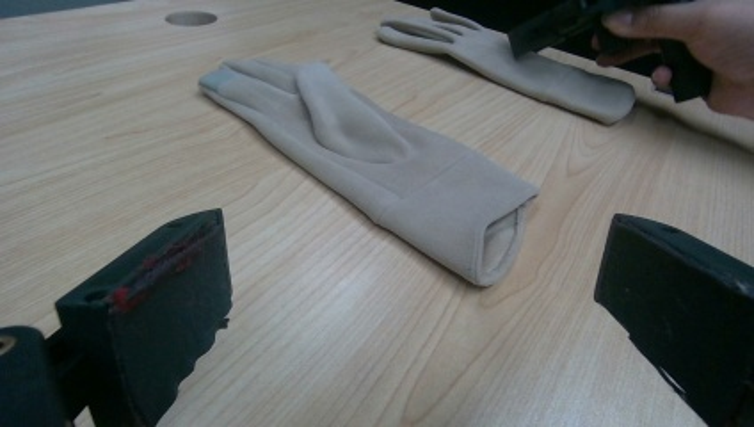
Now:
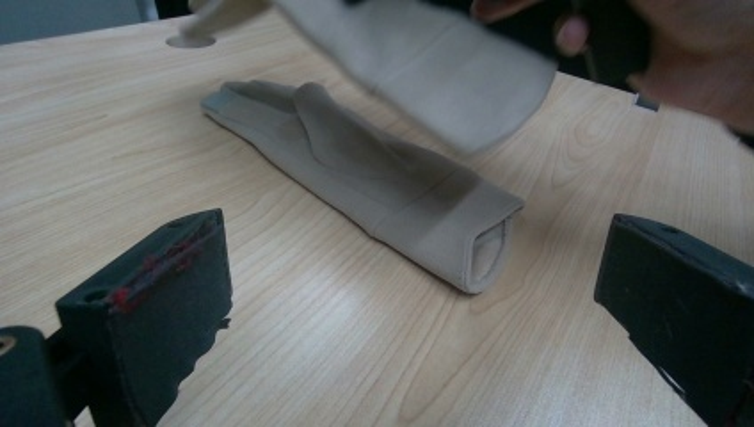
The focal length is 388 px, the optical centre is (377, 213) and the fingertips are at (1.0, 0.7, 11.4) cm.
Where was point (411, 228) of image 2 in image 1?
[418, 216]
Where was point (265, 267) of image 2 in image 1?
[263, 255]
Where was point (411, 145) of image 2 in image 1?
[419, 128]
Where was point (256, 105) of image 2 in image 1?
[257, 85]
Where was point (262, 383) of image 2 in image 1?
[256, 379]
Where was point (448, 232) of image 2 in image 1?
[458, 221]
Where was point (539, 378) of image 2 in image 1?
[554, 378]
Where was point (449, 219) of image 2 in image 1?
[458, 207]
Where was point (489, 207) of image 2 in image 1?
[502, 194]
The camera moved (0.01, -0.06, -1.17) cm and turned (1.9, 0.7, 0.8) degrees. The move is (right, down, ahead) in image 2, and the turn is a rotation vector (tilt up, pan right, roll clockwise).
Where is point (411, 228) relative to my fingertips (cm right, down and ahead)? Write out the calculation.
Match in image 1: (418, 216)
Lens distortion: small
With the camera's turn undone = (418, 216) rotated by (-1.9, -0.7, -0.8) degrees = (413, 228)
Disparity in x = 413 − 411 = 2 px, too small to triangulate
Estimated depth ≈ 20.2 cm
Right of the camera = (x − centre x) × depth / focal length = (411 − 377) × 20.2 / 388 = 1.8 cm
Down from the camera = (y − centre y) × depth / focal length = (228 − 213) × 20.2 / 388 = 0.8 cm
Offset = (right, down, depth) − fingertips = (1.8, 0.8, 20.2) − (1.0, 0.7, 11.4) = (0.8, 0.1, 8.8) cm
Would closing now pinch that exact spot? no
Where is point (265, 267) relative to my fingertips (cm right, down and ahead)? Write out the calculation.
Match in image 1: (263, 255)
Lens distortion: small
With the camera's turn undone = (263, 255) rotated by (-1.9, -0.7, -0.8) degrees = (258, 270)
Disparity in x = 258 − 265 = -7 px, too small to triangulate
Estimated depth ≈ 18.2 cm
Right of the camera = (x − centre x) × depth / focal length = (265 − 377) × 18.2 / 388 = -5.3 cm
Down from the camera = (y − centre y) × depth / focal length = (267 − 213) × 18.2 / 388 = 2.5 cm
Offset = (right, down, depth) − fingertips = (-5.3, 2.5, 18.2) − (1.0, 0.7, 11.4) = (-6.3, 1.8, 6.8) cm
Would closing now pinch that exact spot? no
